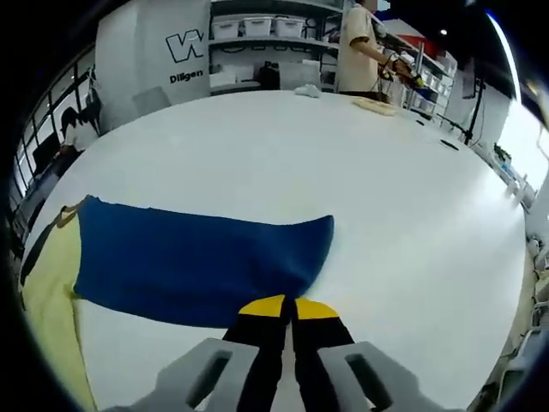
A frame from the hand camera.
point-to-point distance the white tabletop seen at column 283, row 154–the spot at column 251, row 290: 21.1 centimeters
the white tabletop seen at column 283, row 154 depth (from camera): 27.1 centimeters
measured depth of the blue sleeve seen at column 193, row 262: 13.8 centimeters
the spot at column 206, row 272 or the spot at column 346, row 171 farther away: The spot at column 346, row 171
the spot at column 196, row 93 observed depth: 178.2 centimeters
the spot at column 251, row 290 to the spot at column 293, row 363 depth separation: 3.3 centimeters
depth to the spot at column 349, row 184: 22.6 centimeters
